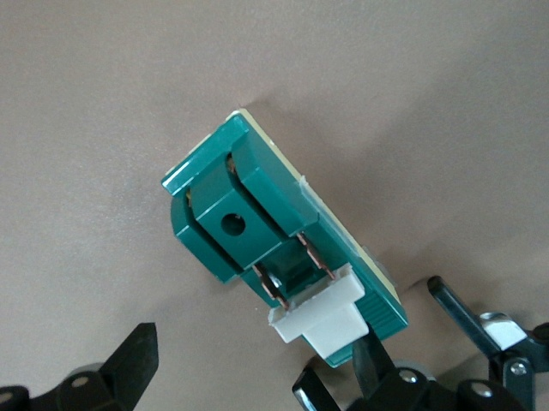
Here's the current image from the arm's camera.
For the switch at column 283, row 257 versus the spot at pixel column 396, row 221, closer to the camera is the switch at column 283, row 257.
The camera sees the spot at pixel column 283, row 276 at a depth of 13.2 cm.
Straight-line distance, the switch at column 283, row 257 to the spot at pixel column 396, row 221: 6.4 cm.
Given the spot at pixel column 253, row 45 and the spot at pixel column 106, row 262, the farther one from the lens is the spot at pixel column 106, row 262.
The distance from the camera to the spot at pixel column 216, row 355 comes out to 19.4 cm.
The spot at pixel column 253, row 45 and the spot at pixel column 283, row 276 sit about 9.5 cm from each other.
